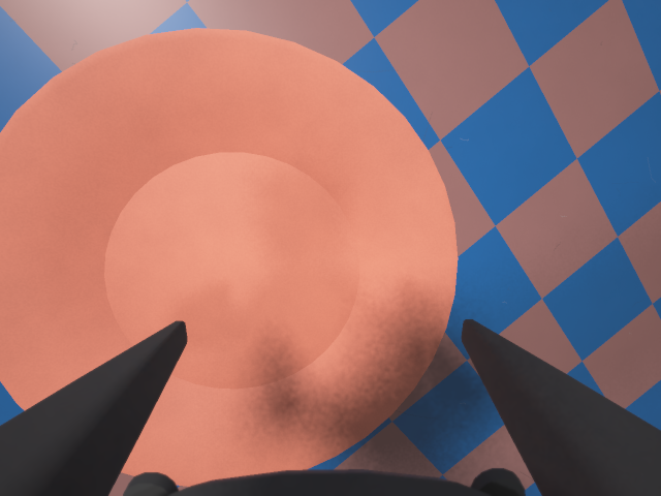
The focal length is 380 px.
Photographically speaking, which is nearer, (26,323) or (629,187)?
(26,323)

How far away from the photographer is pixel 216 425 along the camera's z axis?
7.04 inches

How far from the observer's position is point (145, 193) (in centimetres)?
15.5

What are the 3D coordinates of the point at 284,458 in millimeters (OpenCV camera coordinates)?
(-22, 100, 183)

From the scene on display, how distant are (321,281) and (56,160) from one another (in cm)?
11.3

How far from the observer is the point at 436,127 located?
0.175 metres

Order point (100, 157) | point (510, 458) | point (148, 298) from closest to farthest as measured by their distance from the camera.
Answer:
point (100, 157)
point (148, 298)
point (510, 458)

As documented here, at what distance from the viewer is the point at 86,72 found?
0.129m

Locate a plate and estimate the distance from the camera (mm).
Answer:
(226, 243), 166 mm

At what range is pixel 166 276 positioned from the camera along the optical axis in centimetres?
16.5

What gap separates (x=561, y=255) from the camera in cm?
20.4

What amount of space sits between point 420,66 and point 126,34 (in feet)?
0.387

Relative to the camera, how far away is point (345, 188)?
0.547ft

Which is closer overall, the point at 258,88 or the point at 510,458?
the point at 258,88

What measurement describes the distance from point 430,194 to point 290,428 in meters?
0.127

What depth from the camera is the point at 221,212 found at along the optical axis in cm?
16.2

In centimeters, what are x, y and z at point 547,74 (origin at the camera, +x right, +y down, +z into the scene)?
(10.1, -8.0, 17.8)

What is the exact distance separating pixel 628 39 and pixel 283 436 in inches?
9.80
